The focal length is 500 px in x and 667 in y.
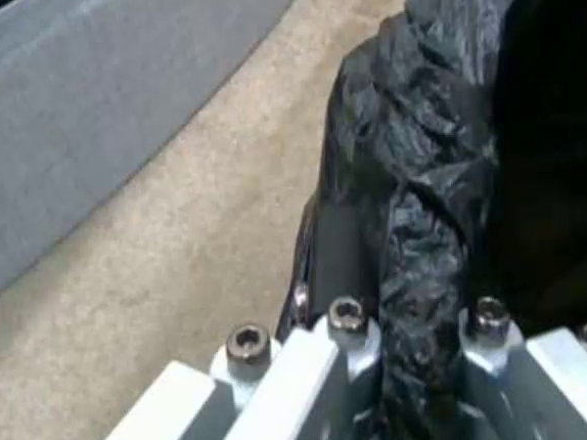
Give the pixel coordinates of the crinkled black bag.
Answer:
[422, 167]

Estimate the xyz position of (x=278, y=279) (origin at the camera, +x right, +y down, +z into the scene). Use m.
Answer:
(-0.013, 0.046, 0.523)

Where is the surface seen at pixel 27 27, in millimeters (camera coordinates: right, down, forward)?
(-227, -124, 444)

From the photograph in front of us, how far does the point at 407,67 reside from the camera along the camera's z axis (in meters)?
0.115

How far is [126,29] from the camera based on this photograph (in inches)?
19.82

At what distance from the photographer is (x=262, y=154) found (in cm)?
60.4

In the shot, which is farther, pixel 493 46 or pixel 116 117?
pixel 116 117

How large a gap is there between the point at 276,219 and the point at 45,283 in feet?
0.786

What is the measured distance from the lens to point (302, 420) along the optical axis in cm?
7.7

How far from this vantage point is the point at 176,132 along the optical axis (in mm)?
618

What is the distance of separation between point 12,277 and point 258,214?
0.249 metres

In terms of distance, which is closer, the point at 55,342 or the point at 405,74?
the point at 405,74

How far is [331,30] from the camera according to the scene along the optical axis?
70.8 cm

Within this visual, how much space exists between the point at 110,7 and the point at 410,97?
437mm

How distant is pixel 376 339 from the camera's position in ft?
0.322

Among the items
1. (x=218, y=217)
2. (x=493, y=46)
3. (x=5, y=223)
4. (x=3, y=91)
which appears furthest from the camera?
(x=218, y=217)

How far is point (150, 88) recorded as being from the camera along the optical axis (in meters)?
0.557

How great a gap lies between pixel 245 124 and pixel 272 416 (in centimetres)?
56.6
